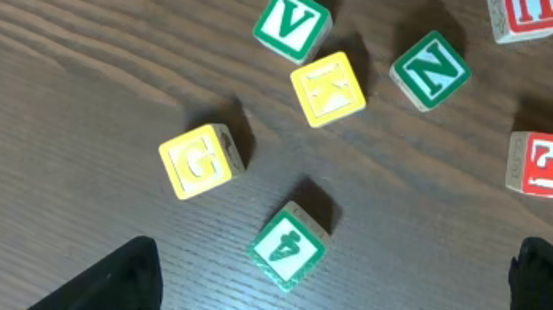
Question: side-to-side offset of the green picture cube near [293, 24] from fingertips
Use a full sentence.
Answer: Measured left/right from the fingertips, the green picture cube near [293, 24] sits 1.9cm to the left.

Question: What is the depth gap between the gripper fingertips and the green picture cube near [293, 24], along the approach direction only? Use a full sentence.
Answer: The axial distance from the jaws to the green picture cube near [293, 24] is 17.7cm.

